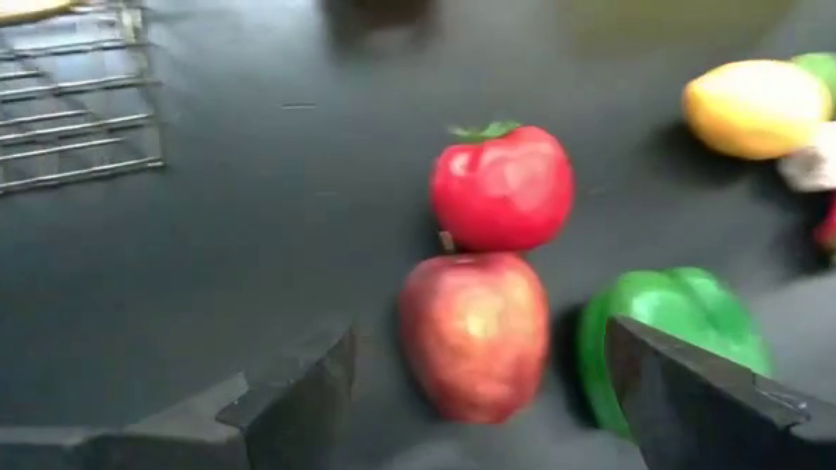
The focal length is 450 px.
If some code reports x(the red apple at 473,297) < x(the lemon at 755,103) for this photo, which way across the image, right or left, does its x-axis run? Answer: right
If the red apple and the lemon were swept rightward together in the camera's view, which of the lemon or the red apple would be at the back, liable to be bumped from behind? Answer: the red apple
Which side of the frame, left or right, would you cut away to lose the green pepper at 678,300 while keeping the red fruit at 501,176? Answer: right
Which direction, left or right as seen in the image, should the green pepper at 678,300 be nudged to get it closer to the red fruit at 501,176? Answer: left
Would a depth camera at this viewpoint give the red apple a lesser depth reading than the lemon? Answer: yes
